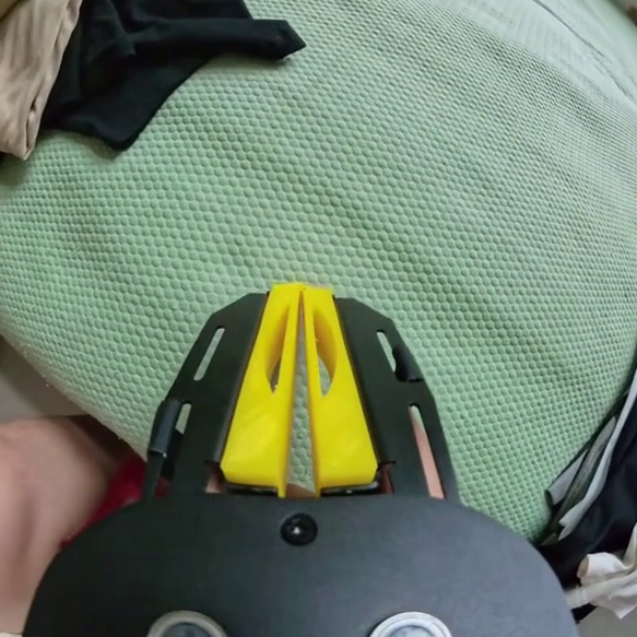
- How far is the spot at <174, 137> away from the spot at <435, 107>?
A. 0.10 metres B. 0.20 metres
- B
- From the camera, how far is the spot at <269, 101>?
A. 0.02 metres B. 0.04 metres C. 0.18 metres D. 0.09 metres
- C
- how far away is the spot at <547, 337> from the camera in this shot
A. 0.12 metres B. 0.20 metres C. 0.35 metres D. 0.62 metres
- B
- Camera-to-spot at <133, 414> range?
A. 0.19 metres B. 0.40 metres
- A
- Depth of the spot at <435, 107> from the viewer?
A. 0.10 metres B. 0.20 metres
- B
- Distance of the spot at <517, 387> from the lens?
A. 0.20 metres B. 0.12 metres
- A
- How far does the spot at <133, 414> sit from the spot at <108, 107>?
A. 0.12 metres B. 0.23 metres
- B
